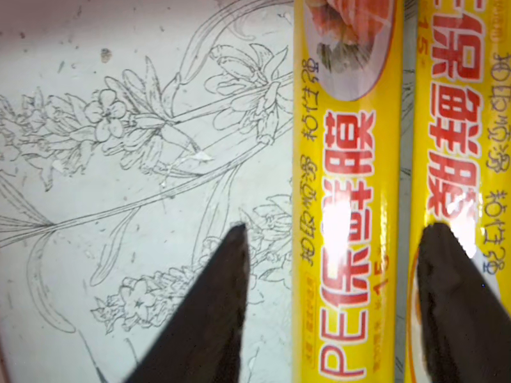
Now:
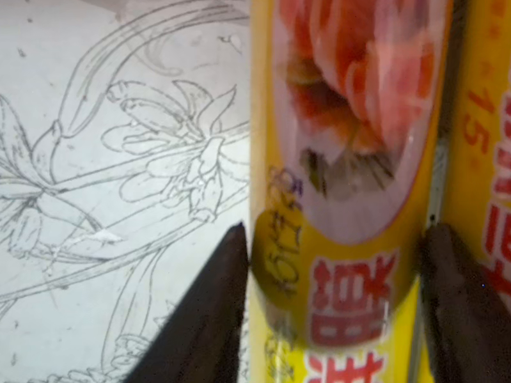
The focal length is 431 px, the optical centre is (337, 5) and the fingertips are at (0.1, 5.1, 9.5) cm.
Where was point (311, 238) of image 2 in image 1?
[324, 98]
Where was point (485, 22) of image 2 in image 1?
out of view
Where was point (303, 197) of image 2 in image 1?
[319, 73]
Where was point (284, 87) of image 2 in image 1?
[309, 11]
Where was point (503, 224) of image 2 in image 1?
[438, 93]
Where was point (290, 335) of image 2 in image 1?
[313, 168]
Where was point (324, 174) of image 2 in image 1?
[329, 57]
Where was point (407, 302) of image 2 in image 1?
[387, 156]
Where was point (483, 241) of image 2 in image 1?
[429, 108]
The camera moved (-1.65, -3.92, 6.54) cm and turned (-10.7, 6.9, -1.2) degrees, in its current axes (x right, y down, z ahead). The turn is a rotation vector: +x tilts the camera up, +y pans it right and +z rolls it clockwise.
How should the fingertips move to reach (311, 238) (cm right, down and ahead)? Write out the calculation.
Match in image 1: (324, 98)
Lens distortion: small
Without the rotation = (324, 98) rotated by (10.7, -6.9, 1.2) degrees = (271, 16)
Shift in y = 16 - 238 = -222 px
Pixels from centre = 16 - 5 = 11 px
Depth = (focal length * move down - pixels from centre * move ahead) / shift = (431 * (-3.92) - 11 * 6.54) / (-222) = (-1689.52 - 71.94) / (-222) = -1761.46 / (-222) = 7.9 cm
Right of the camera: about -0.5 cm
Down from the camera: about 4.0 cm
Offset = (right, down, depth) - fingertips = (-0.5, 4.0, 7.9) - (0.1, 5.1, 9.5) = (-0.6, -1.1, -1.6) cm
Between the fingers? maybe
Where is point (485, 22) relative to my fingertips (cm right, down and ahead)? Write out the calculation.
Match in image 1: out of view, so can't triangulate
Estimated depth: about 8.3 cm
Right of the camera = (x - centre x) * depth / focal length = (485 - 337) * 8.3 / 431 = 2.9 cm
Down from the camera = (y - centre y) * depth / focal length = (22 - 5) * 8.3 / 431 = 0.3 cm
Offset = (right, down, depth) - fingertips = (2.9, 0.3, 8.3) - (0.1, 5.1, 9.5) = (2.8, -4.8, -1.2) cm
Between the fingers? no
